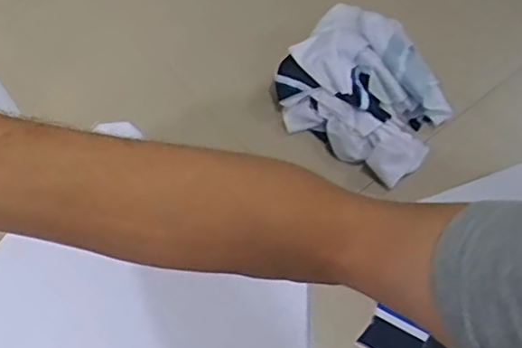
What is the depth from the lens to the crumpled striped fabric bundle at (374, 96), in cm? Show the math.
Edge pixels: (281, 62), (428, 152)
Physical span parallel to the image plane ≈ 25.7 cm
Apparent span = √((428 - 281)² + (152 - 62)²) = 172 px
Focal length ≈ 600 px
Distance = focal length · physical span / apparent span = 600 · 25.7 / 172 = 89.7 cm
